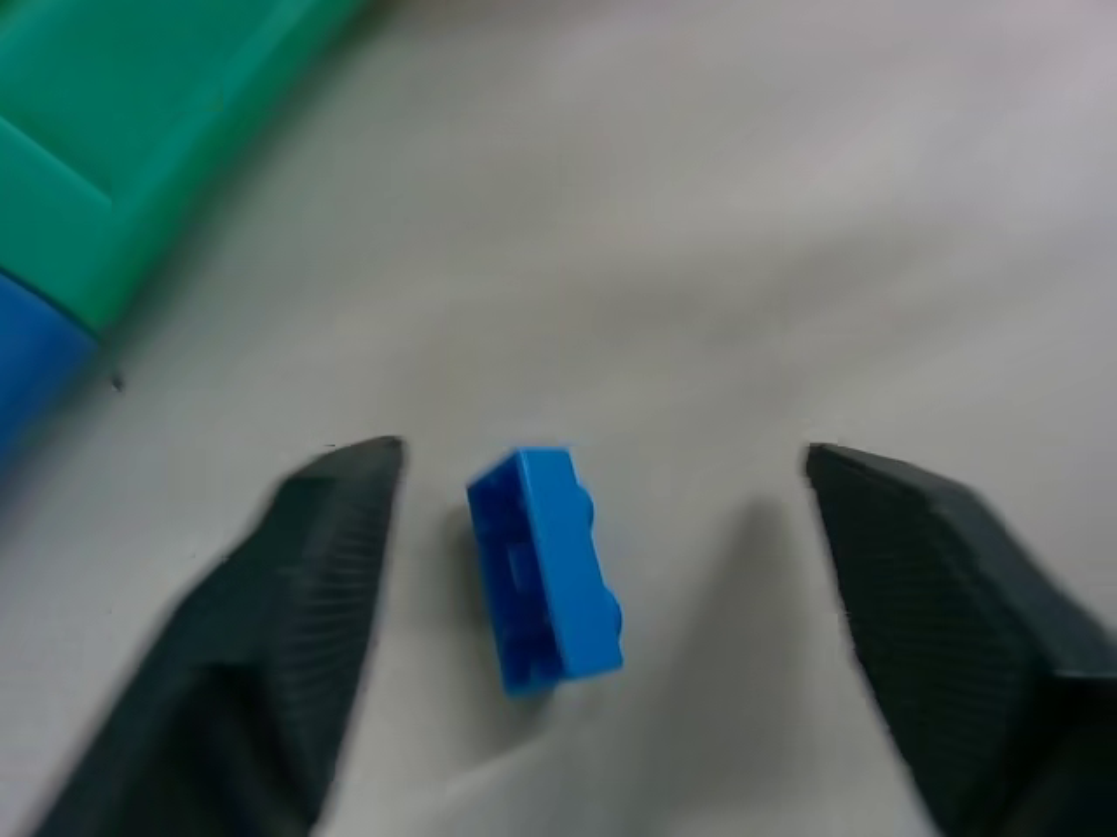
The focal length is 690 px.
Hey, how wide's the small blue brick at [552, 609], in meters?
About 0.017 m.
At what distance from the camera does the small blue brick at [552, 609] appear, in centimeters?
It's about 9.1 cm away.
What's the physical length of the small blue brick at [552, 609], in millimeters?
Maybe 32 mm.
